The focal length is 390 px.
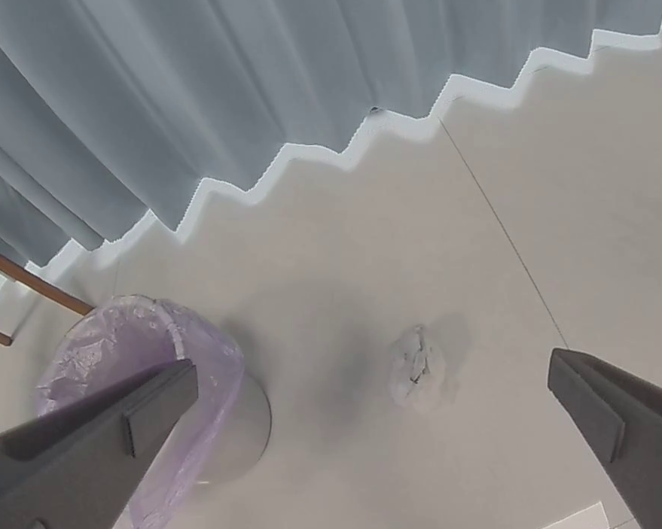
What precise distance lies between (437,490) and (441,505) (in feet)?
0.062

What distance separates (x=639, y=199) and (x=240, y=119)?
0.742 m

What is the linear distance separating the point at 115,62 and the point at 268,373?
1.986ft

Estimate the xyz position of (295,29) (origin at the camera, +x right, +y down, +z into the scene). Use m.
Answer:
(-0.064, -0.366, 0.543)

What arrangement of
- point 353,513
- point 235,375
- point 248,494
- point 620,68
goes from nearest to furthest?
point 235,375 → point 353,513 → point 248,494 → point 620,68

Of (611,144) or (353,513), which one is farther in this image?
(611,144)

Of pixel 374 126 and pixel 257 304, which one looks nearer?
pixel 257 304

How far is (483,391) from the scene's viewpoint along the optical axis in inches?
19.85

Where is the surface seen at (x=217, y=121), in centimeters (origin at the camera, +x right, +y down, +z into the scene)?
(-21.5, -25.5, 67.5)

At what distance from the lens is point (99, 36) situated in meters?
0.560

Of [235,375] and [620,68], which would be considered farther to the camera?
[620,68]

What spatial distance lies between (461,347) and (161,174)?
0.654 metres

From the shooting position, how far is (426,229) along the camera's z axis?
0.651m

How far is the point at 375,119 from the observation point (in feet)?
2.679

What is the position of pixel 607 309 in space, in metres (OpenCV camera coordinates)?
(0.385, 0.081, 0.478)

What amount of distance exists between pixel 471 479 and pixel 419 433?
9.1cm

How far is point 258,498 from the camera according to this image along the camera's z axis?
1.776 ft

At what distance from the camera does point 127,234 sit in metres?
0.909

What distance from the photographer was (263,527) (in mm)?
520

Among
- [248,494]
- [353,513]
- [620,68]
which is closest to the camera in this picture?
[353,513]

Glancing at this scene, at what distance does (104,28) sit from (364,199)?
0.560 m

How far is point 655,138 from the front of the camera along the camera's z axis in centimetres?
54.4

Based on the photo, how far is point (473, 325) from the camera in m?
0.549
